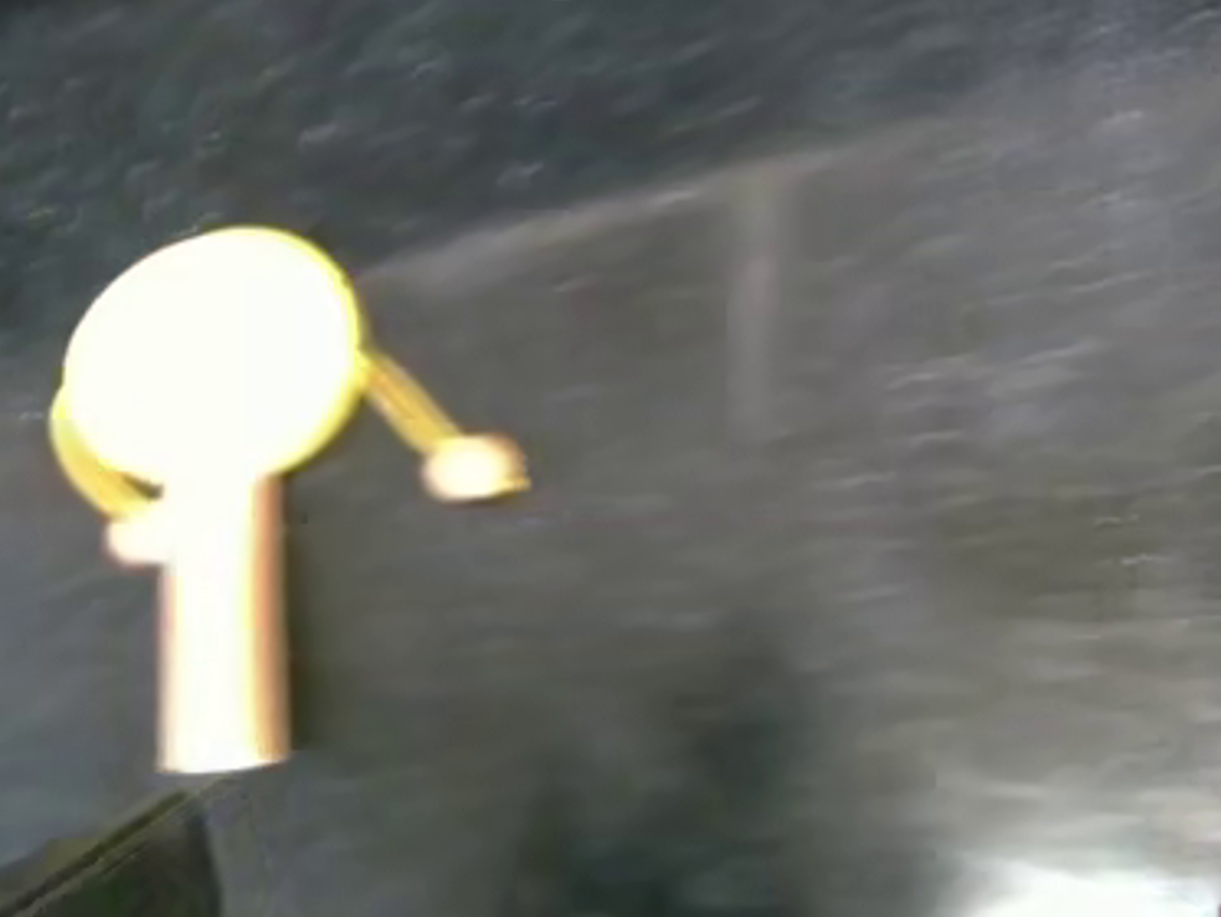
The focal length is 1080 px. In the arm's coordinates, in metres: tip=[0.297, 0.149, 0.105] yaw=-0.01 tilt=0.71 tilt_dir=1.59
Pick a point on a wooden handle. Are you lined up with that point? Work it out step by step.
Wooden handle: at (220, 512)
Spot straight below the gripper: (737, 780)
Error right in the picture ≈ -0.091 m
Error up in the picture ≈ 0.043 m
Picture right, in the arm's axes = (cos(yaw), sin(yaw)) = (cos(-0.01), sin(-0.01)) = (1.000, -0.010)
Picture up, in the arm's axes = (-sin(yaw), cos(yaw)) = (0.010, 1.000)
Move = error right × picture right + error up × picture up = -0.091 × (1.000, -0.010) + 0.043 × (0.010, 1.000) = (-0.091, 0.044) m
New position = tip + move = (0.297, 0.149) + (-0.091, 0.044) = (0.206, 0.193) m
Length of the move = √((-0.091)² + 0.044²) = 0.101 m
Lined up (within 0.02 m)? 0.101 ≥ 0.02, so no
